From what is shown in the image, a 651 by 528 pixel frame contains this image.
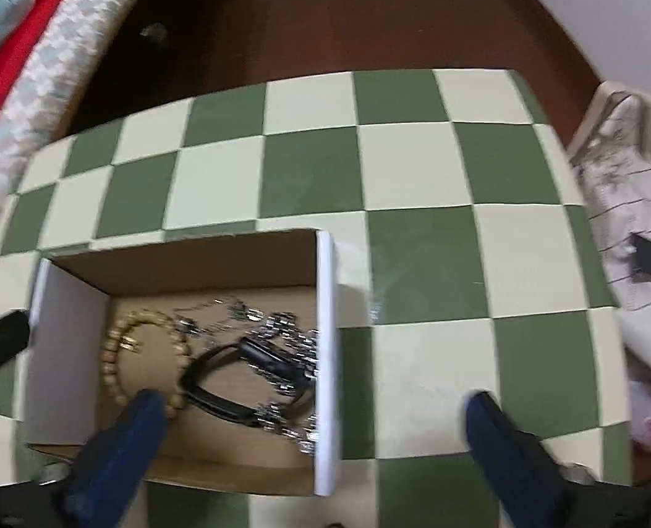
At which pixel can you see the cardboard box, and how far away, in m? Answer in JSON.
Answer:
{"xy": [326, 362], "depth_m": 0.150}

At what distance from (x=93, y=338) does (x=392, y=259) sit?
0.210 metres

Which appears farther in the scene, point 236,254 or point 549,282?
point 549,282

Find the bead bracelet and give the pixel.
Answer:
(143, 356)

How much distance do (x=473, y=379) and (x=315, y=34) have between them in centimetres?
111.0

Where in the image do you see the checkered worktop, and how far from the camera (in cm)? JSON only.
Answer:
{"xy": [415, 251], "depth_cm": 23.8}

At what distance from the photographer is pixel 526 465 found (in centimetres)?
7.0

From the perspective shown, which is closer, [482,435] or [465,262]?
[482,435]

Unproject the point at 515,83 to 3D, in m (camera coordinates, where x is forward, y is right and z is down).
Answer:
(0.289, 0.173, -0.166)

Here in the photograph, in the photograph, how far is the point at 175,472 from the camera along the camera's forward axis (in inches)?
6.23

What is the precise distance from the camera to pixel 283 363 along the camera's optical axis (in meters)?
0.189

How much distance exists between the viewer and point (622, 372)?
0.190 metres

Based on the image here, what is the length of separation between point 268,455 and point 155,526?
0.097 m

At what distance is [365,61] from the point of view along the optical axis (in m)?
0.928

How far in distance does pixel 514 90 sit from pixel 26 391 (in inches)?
16.75

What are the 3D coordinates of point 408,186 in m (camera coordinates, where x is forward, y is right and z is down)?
(0.257, 0.057, -0.054)

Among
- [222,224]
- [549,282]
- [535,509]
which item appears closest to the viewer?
[535,509]

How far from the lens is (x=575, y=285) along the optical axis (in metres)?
0.216

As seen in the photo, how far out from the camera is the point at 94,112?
100.8 cm

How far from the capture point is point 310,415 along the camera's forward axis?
206mm
